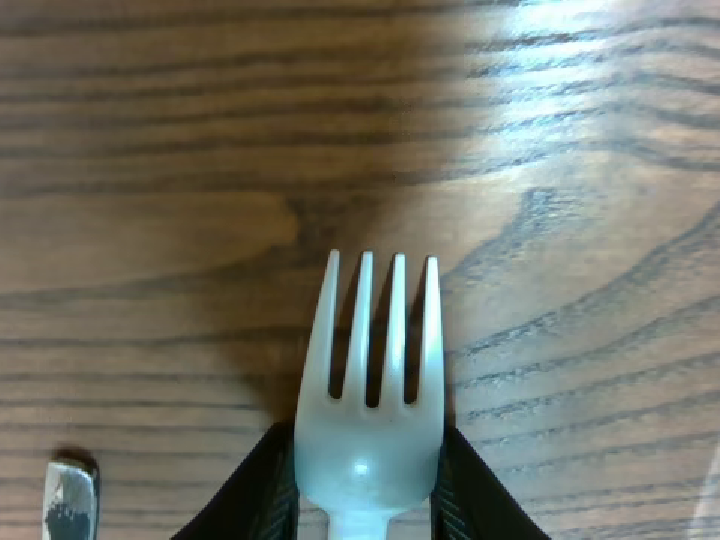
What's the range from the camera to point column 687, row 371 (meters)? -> 0.09 m
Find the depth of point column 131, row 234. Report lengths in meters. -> 0.08 m
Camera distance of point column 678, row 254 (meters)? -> 0.08 m
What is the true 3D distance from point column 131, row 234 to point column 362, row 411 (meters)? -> 0.05 m
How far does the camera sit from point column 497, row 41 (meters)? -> 0.06 m
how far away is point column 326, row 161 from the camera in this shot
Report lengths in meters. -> 0.07 m
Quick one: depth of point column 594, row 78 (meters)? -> 0.07 m
